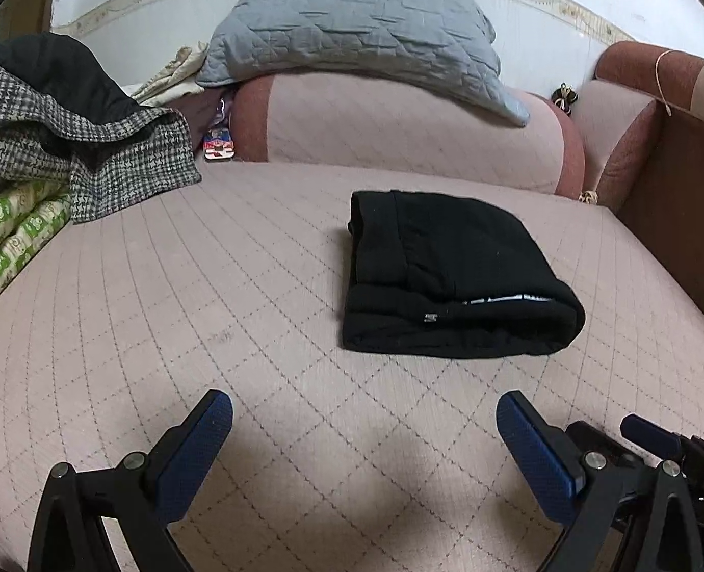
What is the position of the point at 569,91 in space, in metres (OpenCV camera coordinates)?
(0.630, -0.588, 0.619)

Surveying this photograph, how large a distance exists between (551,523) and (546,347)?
0.147 meters

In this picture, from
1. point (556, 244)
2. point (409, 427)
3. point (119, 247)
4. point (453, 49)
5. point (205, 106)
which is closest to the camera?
point (409, 427)

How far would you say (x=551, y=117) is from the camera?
53.5 centimetres

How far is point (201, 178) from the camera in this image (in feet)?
1.526

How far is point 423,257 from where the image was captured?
9.31 inches

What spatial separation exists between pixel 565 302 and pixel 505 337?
2.26 inches

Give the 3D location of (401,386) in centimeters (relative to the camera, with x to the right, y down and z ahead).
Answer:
(3.3, 6.8, 20.2)

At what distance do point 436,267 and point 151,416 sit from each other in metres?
0.226

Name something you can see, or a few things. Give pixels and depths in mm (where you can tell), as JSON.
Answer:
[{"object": "pink quilted bed", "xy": [214, 315], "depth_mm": 239}, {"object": "pants", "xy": [449, 274], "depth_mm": 219}, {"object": "houndstooth coat", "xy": [61, 136]}, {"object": "bolster", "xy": [408, 131], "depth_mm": 542}, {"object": "green-patterned blanket", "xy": [5, 243]}, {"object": "grey pillow", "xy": [362, 29], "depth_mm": 434}]

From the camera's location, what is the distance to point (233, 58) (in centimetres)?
47.4

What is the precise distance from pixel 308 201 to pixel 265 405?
0.295 meters

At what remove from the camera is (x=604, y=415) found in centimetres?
17.5

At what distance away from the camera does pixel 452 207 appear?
0.966 feet

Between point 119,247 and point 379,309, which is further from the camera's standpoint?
point 119,247

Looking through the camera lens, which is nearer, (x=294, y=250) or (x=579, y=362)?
(x=579, y=362)

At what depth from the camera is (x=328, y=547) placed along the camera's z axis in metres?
0.115

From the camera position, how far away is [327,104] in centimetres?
52.7
